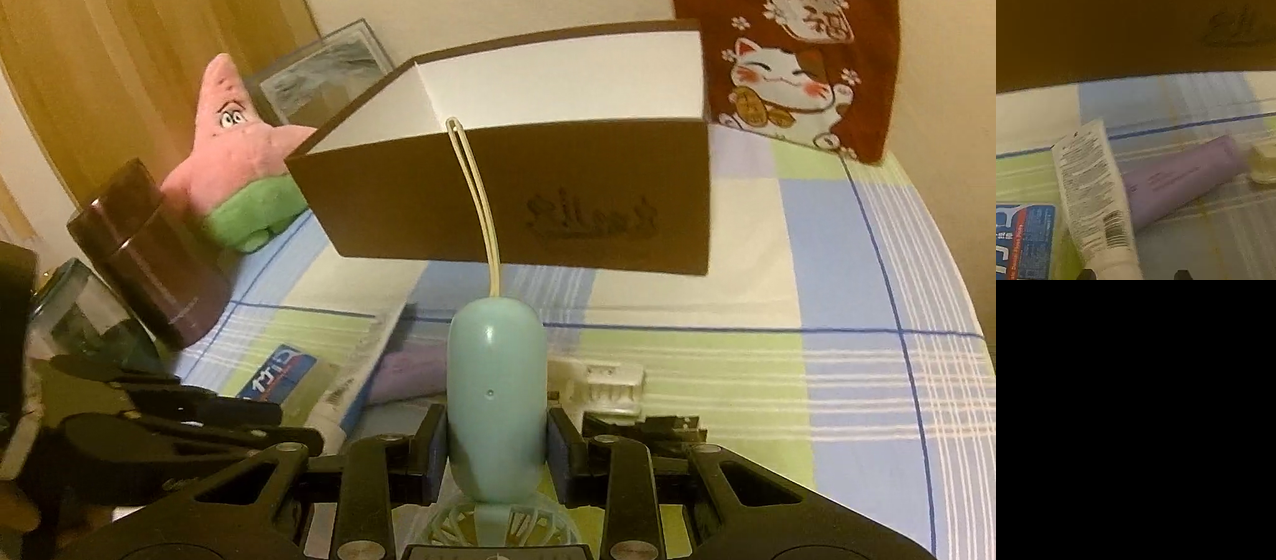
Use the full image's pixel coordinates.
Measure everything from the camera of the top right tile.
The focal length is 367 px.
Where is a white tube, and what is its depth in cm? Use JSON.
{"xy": [1097, 212], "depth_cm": 17.1}
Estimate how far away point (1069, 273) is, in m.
0.210
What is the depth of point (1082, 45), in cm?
26.5
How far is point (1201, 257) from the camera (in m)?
0.219
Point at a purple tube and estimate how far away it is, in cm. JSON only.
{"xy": [1180, 182], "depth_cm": 22.8}
